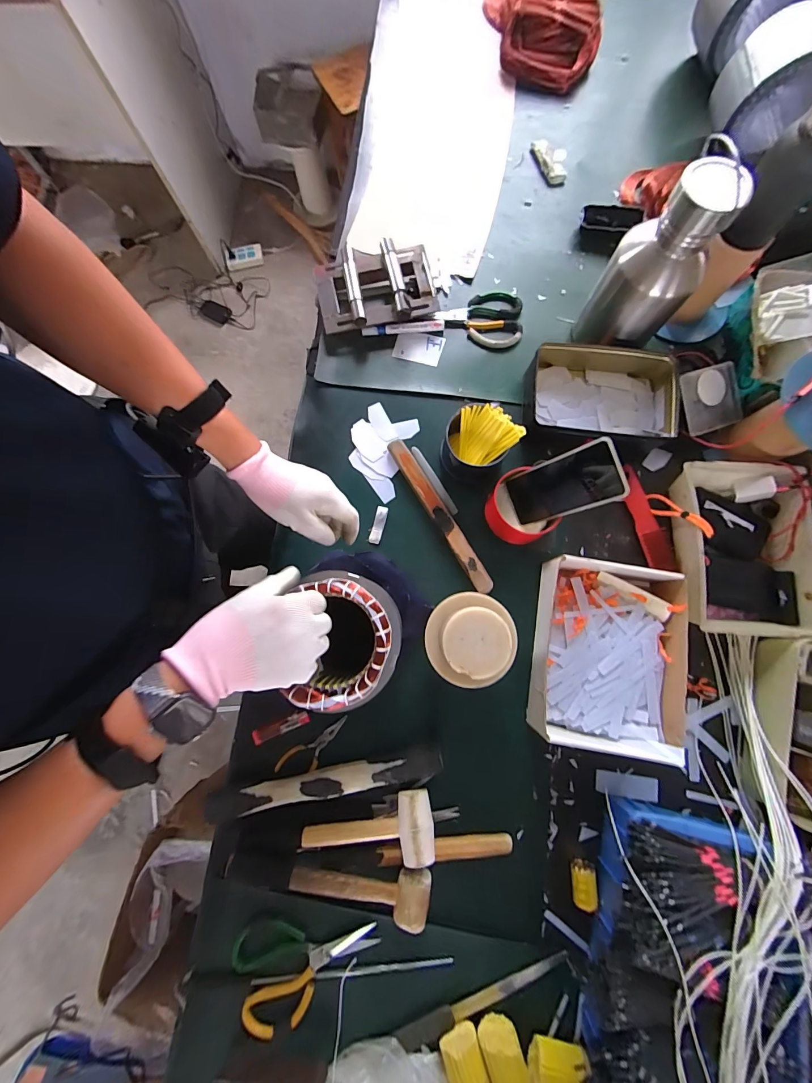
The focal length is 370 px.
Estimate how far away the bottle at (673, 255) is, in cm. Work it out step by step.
Edge pixels: (728, 136), (603, 346)
Actual span across the line of sight: about 35.2 cm
Apparent span = sqrt((728 - 603)^2 + (346 - 136)^2) = 244 px
Distance = focal length * actual span / apparent span = 370 * 35.2 / 244 = 53.4 cm
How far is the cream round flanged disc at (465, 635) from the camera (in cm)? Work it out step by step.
Edge pixels: (470, 591), (470, 689)
Actual span across the line of sight: about 11.8 cm
Apparent span = 689 - 591 = 98 px
Distance = focal length * actual span / apparent span = 370 * 11.8 / 98 = 44.6 cm
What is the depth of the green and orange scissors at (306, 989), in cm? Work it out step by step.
Edge pixels: (246, 1032), (378, 939)
Actual span across the line of sight: about 21.0 cm
Apparent span = sqrt((378 - 246)^2 + (1032 - 939)^2) = 161 px
Distance = focal length * actual span / apparent span = 370 * 21.0 / 161 = 48.3 cm
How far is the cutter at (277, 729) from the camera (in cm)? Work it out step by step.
Edge pixels: (252, 740), (308, 715)
Actual span across the line of sight: about 8.9 cm
Apparent span = sqrt((308 - 252)^2 + (740 - 715)^2) = 61 px
Distance = focal length * actual span / apparent span = 370 * 8.9 / 61 = 54.0 cm
